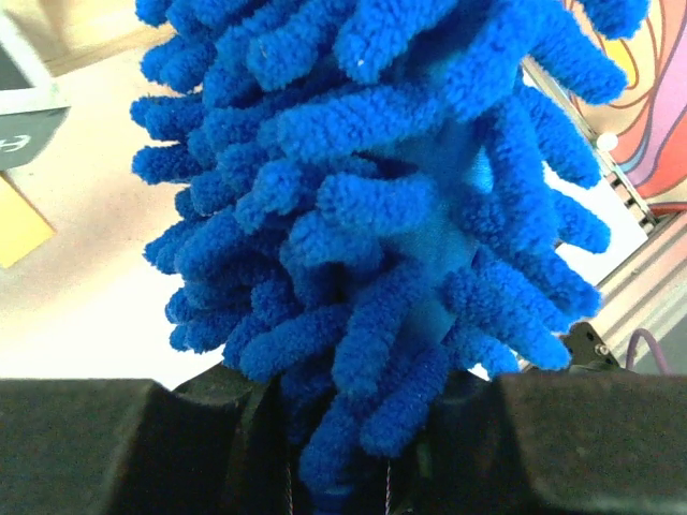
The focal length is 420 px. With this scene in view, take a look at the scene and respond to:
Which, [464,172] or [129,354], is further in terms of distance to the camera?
[129,354]

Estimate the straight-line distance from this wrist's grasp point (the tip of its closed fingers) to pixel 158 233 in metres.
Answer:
0.31

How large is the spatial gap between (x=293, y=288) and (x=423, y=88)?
0.04m

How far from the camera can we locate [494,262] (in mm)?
85

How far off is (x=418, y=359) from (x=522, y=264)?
2.6 cm

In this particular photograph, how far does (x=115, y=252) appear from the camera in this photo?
0.39 meters

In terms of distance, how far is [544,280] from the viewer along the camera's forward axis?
0.08m

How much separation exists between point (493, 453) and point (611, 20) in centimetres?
6.8

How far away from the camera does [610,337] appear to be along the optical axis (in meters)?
0.47

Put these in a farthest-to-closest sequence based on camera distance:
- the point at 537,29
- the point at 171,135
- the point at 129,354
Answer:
the point at 129,354
the point at 171,135
the point at 537,29

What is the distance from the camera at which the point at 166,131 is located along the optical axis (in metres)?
0.09

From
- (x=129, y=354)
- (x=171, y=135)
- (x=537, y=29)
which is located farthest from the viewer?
(x=129, y=354)

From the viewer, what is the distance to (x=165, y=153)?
0.10 m

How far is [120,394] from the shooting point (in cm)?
3.3

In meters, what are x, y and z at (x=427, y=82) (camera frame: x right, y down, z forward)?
(0.013, -0.028, 0.067)

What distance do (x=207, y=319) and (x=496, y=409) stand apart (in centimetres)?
7.2

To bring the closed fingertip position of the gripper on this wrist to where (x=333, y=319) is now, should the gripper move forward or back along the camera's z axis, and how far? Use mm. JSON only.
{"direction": "back", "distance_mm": 71}

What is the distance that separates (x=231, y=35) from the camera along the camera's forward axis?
78mm

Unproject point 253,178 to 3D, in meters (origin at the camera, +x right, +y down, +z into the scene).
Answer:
(-0.017, -0.014, 0.077)

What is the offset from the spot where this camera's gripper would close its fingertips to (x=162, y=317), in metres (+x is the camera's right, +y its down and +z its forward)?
(-0.168, 0.038, 0.244)

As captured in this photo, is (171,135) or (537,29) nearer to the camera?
(537,29)

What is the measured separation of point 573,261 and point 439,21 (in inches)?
18.90

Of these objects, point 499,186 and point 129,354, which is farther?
point 129,354

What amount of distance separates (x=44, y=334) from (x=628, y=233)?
625 mm

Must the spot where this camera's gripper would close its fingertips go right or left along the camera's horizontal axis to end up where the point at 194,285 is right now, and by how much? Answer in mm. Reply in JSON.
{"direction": "left", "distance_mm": 30}

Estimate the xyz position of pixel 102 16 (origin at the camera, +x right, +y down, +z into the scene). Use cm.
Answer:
(-10.0, -10.0, 17.3)

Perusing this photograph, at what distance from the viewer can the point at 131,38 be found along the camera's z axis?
182 mm
